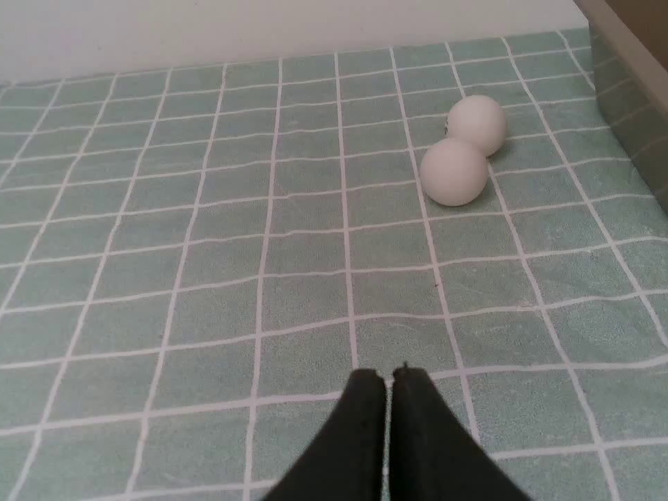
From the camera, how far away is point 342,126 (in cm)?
45.1

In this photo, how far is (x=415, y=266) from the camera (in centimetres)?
33.5

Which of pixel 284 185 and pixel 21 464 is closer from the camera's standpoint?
pixel 21 464

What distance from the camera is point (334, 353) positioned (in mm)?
298

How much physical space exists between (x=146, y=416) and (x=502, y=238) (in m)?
0.20

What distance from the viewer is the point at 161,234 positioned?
0.38 meters

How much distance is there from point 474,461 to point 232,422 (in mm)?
211

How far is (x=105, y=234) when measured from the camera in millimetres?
389

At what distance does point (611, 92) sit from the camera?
386mm

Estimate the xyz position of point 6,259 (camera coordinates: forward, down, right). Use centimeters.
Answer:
(38.3, 0.6, -19.1)

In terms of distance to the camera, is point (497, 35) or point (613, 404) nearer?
point (613, 404)

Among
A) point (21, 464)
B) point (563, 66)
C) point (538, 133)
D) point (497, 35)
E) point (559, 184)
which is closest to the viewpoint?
point (21, 464)

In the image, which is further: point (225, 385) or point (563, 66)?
point (563, 66)

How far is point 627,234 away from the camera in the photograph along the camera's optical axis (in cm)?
33.5

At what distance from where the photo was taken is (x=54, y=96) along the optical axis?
0.54 metres

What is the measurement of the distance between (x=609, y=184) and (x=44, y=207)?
355 mm

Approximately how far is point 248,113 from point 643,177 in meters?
0.28

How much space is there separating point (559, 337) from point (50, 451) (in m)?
0.23

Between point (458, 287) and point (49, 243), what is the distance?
24.5cm

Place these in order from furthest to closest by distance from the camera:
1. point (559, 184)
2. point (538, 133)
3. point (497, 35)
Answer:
1. point (497, 35)
2. point (538, 133)
3. point (559, 184)

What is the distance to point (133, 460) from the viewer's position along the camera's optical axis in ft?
0.88

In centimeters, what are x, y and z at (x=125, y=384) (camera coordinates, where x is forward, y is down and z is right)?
(30.1, 6.3, -9.7)

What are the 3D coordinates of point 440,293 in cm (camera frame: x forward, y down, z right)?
(31.8, 2.2, 5.5)
